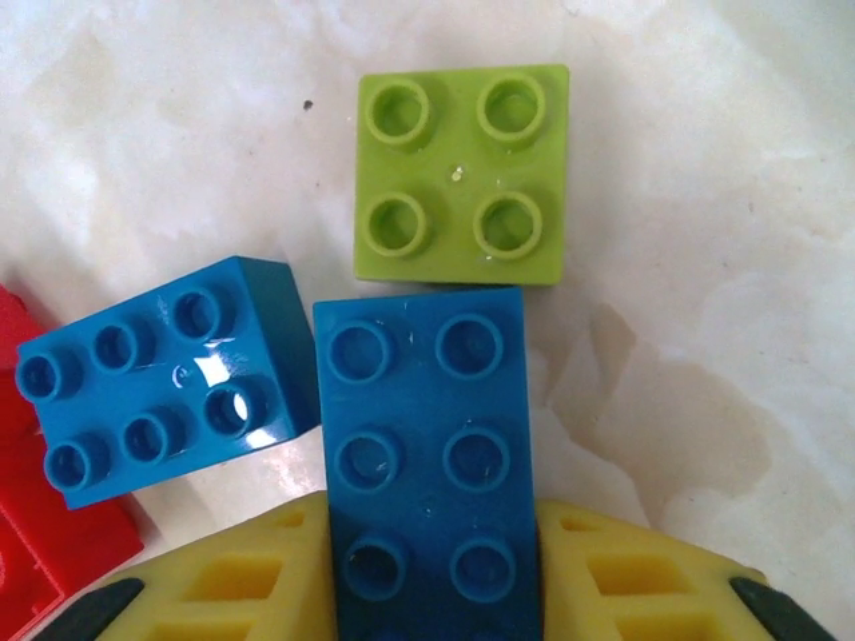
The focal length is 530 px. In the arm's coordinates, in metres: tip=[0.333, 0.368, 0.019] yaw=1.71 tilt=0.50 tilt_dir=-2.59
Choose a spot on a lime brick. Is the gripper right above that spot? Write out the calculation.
Lime brick: pixel (461, 150)
Going straight down, the gripper lands at: (431, 524)
Error right in the picture ~ 0.007 m
Error up in the picture ~ 0.061 m
Picture right, in the arm's axes = (cos(yaw), sin(yaw)) = (cos(1.71), sin(1.71)) = (-0.139, 0.990)
Picture up, in the arm's axes = (-sin(yaw), cos(yaw)) = (-0.990, -0.139)
Move = error right * picture right + error up * picture up = 0.007 * (-0.139, 0.990) + 0.061 * (-0.990, -0.139) = (-0.061, -0.002) m
Target = tip + move = (0.333, 0.368) + (-0.061, -0.002) = (0.272, 0.366) m
Length of the move = sqrt((-0.061)**2 + (-0.002)**2) = 0.061 m
Lined up (within 0.02 m)? 0.061 >= 0.02, so no
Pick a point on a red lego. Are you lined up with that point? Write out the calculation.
Red lego: pixel (55, 548)
Going straight down, the gripper lands at: (431, 524)
Error right in the picture ~ -0.066 m
Error up in the picture ~ -0.005 m
Picture right, in the arm's axes = (cos(yaw), sin(yaw)) = (cos(1.71), sin(1.71)) = (-0.139, 0.990)
Picture up, in the arm's axes = (-sin(yaw), cos(yaw)) = (-0.990, -0.139)
Move = error right * picture right + error up * picture up = -0.066 * (-0.139, 0.990) + (-0.005) * (-0.990, -0.139) = (0.014, -0.065) m
Target = tip + move = (0.333, 0.368) + (0.014, -0.065) = (0.347, 0.303) m
Length of the move = sqrt(0.014**2 + (-0.065)**2) = 0.066 m
Lined up (within 0.02 m)? 0.066 >= 0.02, so no
